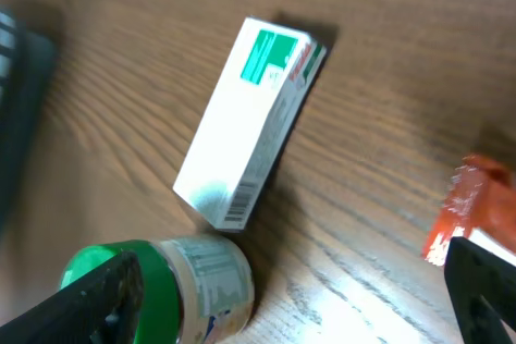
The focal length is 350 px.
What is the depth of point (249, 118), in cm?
19.8
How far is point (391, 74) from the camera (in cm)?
18.5
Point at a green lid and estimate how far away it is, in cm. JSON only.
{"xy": [158, 326], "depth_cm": 15.1}
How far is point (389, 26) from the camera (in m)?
0.189
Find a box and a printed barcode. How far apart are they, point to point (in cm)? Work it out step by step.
Box: at (277, 56), depth ≈ 19.7 cm
Printed barcode: at (247, 187), depth ≈ 20.4 cm
Difference across the image ≈ 7.6 cm
Depth difference = 20.4 - 19.7 = 0.7 cm
Total distance = √(difference across the image² + depth difference²) = √(7.6² + 0.7²) = 7.6 cm
